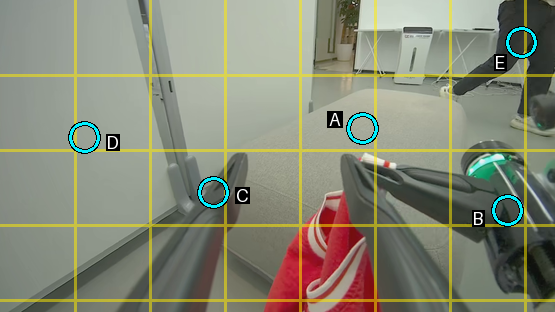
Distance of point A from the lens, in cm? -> 66.5 cm
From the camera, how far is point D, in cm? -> 56.3 cm
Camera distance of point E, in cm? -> 139.7 cm
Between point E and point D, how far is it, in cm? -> 236.8 cm
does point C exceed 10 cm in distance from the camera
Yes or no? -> no
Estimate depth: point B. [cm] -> 11.6 cm
